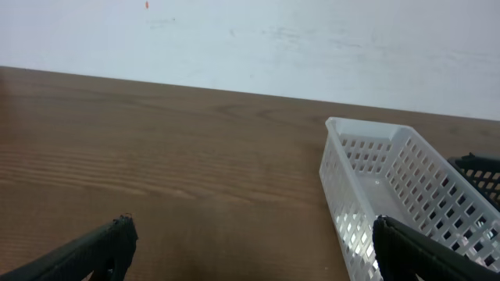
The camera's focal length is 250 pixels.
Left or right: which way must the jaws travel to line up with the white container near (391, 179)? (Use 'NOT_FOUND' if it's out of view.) right
